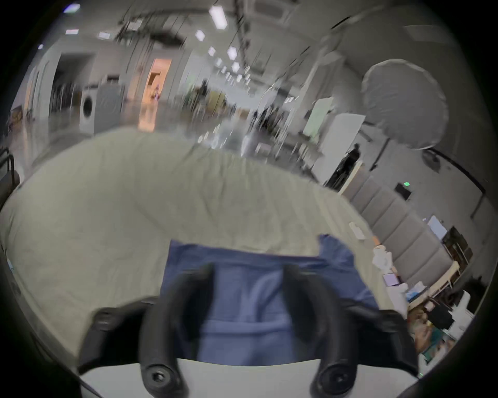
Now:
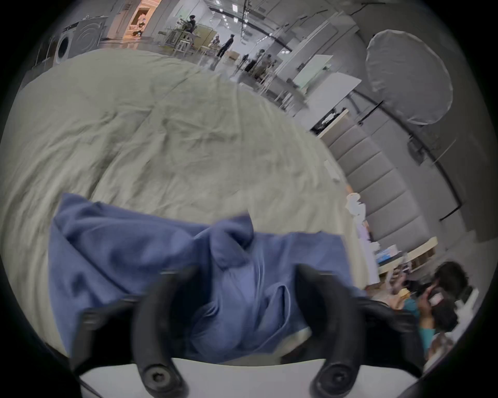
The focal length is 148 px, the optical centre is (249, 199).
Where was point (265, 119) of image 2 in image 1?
[297, 208]
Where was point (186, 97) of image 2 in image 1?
[237, 214]
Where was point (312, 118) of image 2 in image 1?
[329, 164]
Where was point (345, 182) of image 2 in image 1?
[370, 235]
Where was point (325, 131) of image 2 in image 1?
[345, 186]
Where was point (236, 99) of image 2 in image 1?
[270, 194]
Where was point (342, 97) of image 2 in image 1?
[352, 138]
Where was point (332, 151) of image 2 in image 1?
[355, 205]
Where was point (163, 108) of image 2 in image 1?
[228, 236]
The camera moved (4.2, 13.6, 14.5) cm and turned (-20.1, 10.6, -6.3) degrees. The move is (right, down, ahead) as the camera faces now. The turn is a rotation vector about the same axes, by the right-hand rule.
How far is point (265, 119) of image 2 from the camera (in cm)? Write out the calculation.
In image 1: (297, 208)
Lens distortion: too large to triangulate
Depth by eye: about 51.5 cm
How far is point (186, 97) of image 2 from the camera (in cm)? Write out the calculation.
In image 1: (237, 214)
Lens distortion: too large to triangulate
Depth by eye: about 29.1 cm
